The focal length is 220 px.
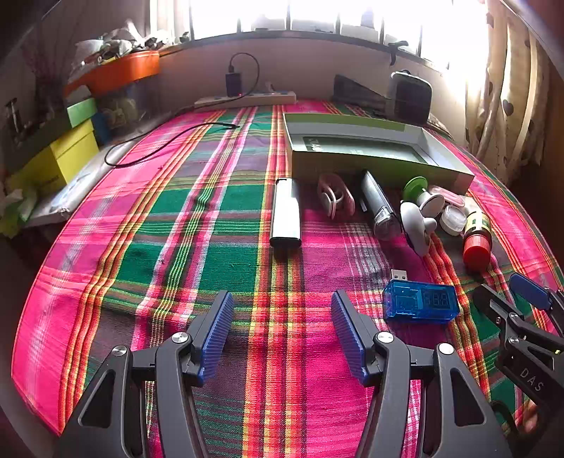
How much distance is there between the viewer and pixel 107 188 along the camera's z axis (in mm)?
223

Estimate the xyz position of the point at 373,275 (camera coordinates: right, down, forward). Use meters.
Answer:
(0.063, 0.024, 0.137)

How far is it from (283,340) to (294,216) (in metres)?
0.089

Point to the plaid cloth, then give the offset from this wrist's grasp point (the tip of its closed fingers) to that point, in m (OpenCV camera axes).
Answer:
(212,218), offset (-0.058, -0.053, 0.044)

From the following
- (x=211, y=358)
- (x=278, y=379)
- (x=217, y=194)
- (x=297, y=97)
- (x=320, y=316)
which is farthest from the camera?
(x=297, y=97)

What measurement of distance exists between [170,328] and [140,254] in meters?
0.073

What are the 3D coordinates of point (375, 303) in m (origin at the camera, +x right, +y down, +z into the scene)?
(0.058, 0.040, 0.123)

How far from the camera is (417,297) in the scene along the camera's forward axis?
0.110 meters

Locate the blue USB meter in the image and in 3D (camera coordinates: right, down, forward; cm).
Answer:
[420,301], at (8.3, 3.7, 10.8)

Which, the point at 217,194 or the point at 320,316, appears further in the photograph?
the point at 217,194

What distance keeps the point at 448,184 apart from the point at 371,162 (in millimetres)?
118

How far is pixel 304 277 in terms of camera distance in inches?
5.42

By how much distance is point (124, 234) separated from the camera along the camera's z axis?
164 millimetres

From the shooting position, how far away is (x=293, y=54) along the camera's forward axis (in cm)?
43.9

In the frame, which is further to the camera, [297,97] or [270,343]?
[297,97]

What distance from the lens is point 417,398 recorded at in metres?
0.078

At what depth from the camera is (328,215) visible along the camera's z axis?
171 mm

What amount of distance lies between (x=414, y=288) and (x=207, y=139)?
32.9 cm

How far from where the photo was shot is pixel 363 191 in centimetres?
17.0
